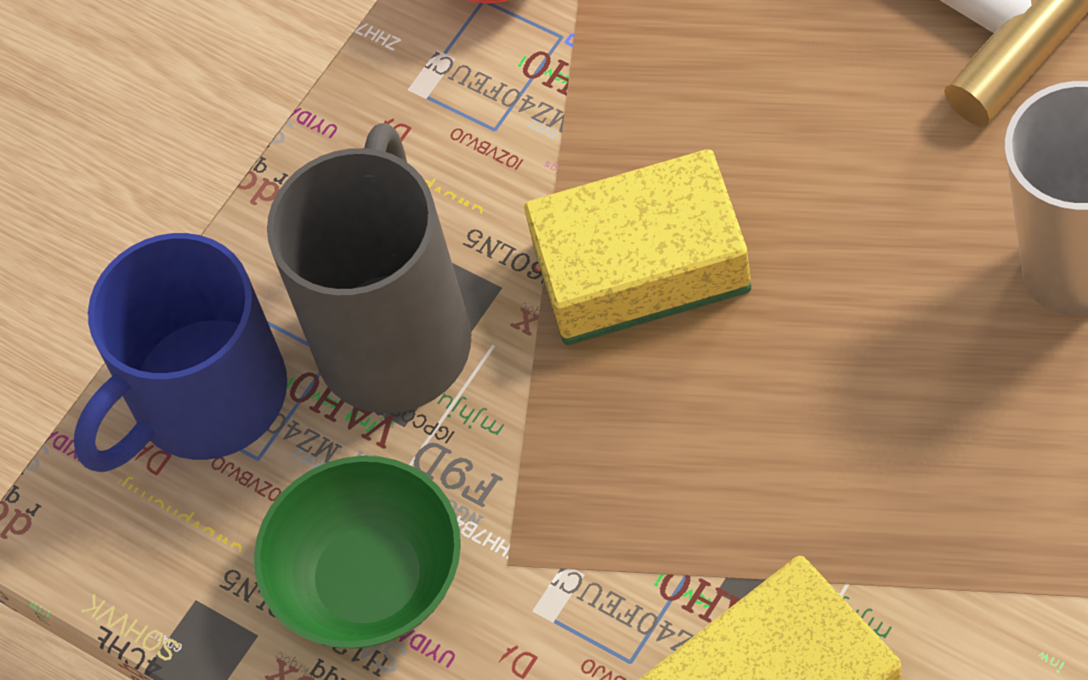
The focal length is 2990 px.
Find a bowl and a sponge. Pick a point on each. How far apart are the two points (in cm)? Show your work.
Bowl: pixel (357, 552), depth ~ 136.7 cm
Sponge: pixel (638, 246), depth ~ 138.4 cm
Offset across the image ~ 19.1 cm
Depth offset = 138.4 - 136.7 = 1.7 cm
Total distance = sqrt(offset across the image**2 + depth offset**2) = sqrt(19.1**2 + 1.7**2) = 19.2 cm
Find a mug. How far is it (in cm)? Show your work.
Position in the image: (178, 329)
Edge pixels: (160, 235), (185, 457)
Size in pixels = sqrt((185 - 160)**2 + (457 - 235)**2) = 223 px
True size ~ 10.7 cm
Depth = focal length * true size / size in pixels = 2990 * 10.7 / 223 = 143.5 cm
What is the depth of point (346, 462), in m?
1.359
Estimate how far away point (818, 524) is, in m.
1.350
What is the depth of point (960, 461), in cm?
135.6
